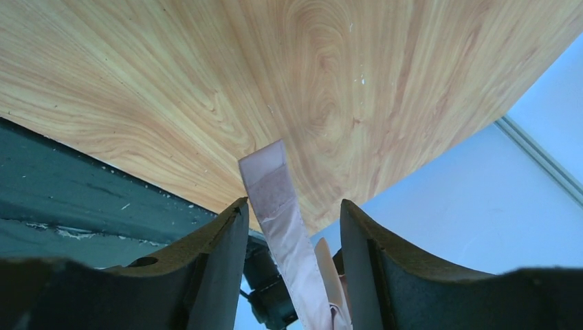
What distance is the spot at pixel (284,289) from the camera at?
The depth is 525 mm.
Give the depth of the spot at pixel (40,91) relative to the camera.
It's 142 mm away.
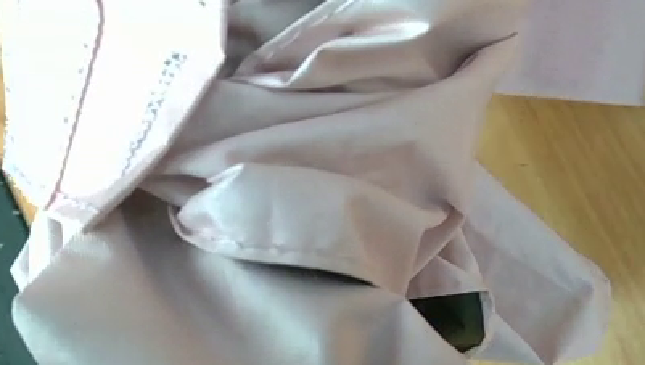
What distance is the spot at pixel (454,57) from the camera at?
The depth is 83 mm.
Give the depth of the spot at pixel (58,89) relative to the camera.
It's 76 mm away.
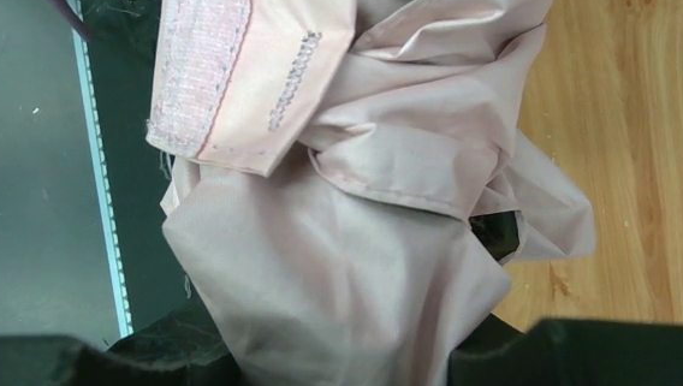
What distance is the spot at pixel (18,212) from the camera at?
The depth is 418 mm.
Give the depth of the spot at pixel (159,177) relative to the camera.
It's 393 mm away.
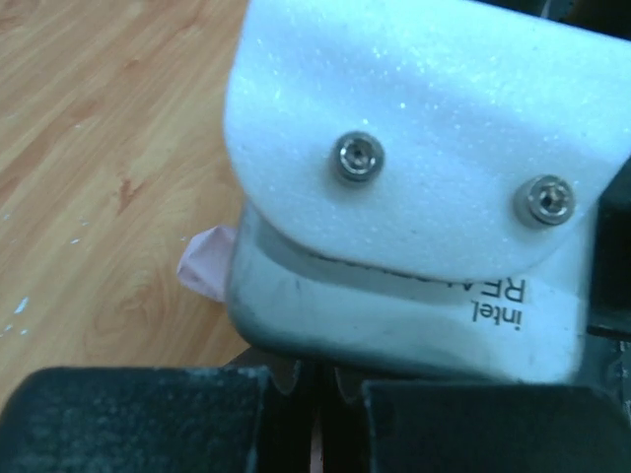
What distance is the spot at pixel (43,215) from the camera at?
The depth is 223 mm.
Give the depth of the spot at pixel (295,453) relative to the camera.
It's 55 mm away.
